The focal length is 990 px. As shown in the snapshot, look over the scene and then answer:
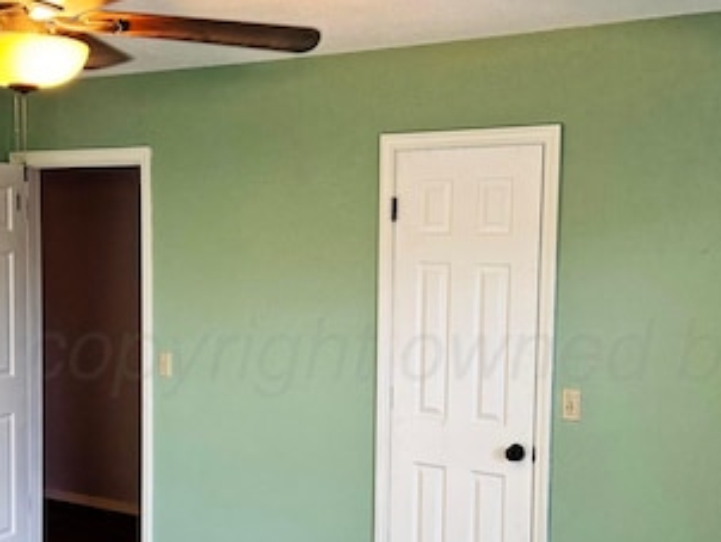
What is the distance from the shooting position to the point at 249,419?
416 centimetres

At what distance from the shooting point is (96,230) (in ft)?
20.0

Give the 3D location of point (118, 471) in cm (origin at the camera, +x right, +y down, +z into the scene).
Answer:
(-149, 124, 602)

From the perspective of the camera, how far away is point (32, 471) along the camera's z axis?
485 centimetres

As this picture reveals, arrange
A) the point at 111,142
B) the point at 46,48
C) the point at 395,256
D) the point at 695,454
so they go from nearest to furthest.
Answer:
the point at 46,48
the point at 695,454
the point at 395,256
the point at 111,142

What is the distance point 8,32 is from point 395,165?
6.13 feet

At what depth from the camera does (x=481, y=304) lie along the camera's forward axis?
3591 millimetres

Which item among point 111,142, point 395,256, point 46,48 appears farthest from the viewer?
point 111,142

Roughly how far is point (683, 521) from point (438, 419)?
3.11 feet

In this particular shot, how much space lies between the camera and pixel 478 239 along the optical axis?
3591mm

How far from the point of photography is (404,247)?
3753 mm

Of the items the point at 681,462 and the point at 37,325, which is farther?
the point at 37,325

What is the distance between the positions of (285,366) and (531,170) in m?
1.30

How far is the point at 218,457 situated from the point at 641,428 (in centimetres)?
185

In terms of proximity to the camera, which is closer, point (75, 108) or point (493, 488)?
point (493, 488)

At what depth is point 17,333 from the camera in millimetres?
4773

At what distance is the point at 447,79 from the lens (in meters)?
3.67

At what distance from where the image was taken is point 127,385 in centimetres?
607

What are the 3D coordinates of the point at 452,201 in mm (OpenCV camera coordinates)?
(334, -247, 3650)

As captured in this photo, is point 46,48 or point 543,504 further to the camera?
point 543,504

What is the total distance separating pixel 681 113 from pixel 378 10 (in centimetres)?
102

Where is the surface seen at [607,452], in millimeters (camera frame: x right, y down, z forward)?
(843, 621, 3350)

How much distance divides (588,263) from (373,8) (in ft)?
3.61
